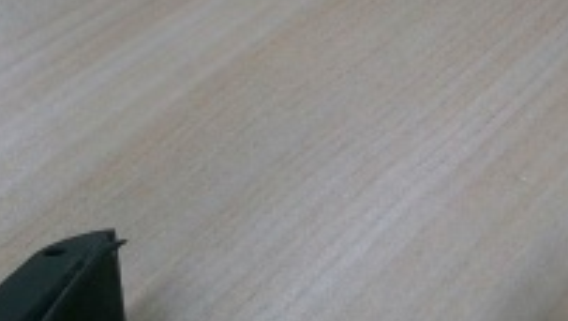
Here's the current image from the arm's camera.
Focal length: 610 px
depth check: the surface at (220, 215) vs the surface at (184, 54), which is farther
surface at (184, 54)

Find the distance between the surface at (386, 308) and the camera. Use cm. Number only.
11

Range to the surface at (299, 229) in cm? Number only.
11

Depth-wise, which is further back, the surface at (49, 99) or the surface at (285, 266)?
surface at (49, 99)

Say the depth of the surface at (108, 161). Use cm. Number only.
12

how far is it the surface at (285, 266) to the surface at (108, 161)
Use cm. Number only.
4

Could you tell me how far apart the surface at (220, 215) and the surface at (386, 308) really are in cm? Number only.
4

